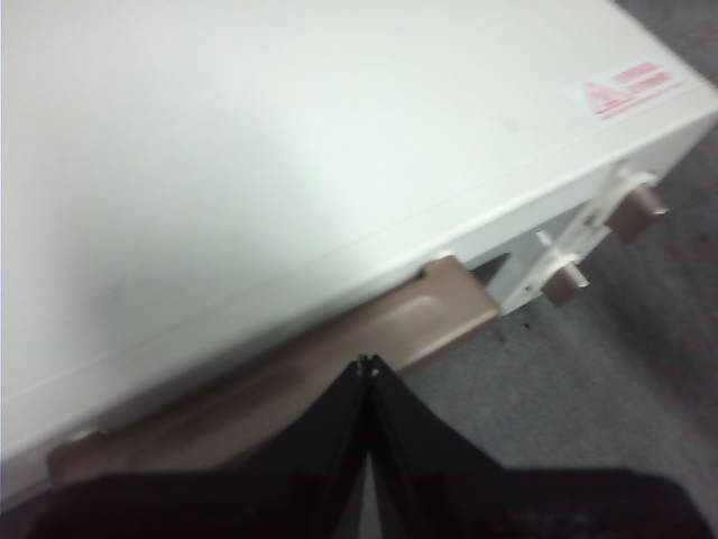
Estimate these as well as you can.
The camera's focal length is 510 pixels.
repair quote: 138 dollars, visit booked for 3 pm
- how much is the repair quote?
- the repair quote is 138 dollars.
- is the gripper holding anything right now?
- no, it doesn't look like it's holding anything.
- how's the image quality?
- a bit blurry, with a bright, washed-out top
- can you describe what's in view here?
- a big white appliance-like object with a brownish bar along its front fills the upper left, with a couple of brown knob-like parts and a red and white warning sticker near its right end. below it is a dark grey floor or surface, and the dark gripper pokes in from the bottom.
- How far is the beige bar handle at pixel (x=336, y=359) from me, looking through this camera in m? No need to be exact. Use a full sentence.
- The estimated depth of the beige bar handle at pixel (x=336, y=359) from the camera is 0.15 m.
- If I'm looking through this camera, how far away is the surface at (x=695, y=425) in m? No need to be exact. Use a full sentence.
- The estimated depth of the surface at (x=695, y=425) from the camera is 0.36 m.
- How far is the red warning label at pixel (x=625, y=88) from me, looking through this camera in m? No need to be exact. Use a full sentence.
- Along the camera's viewing axis, the red warning label at pixel (x=625, y=88) is 0.21 m out.
- Depth to the surface at (x=659, y=427), please. Use m. No need to be exact. Use a full sentence.
- The surface at (x=659, y=427) is at a depth of 0.36 m.
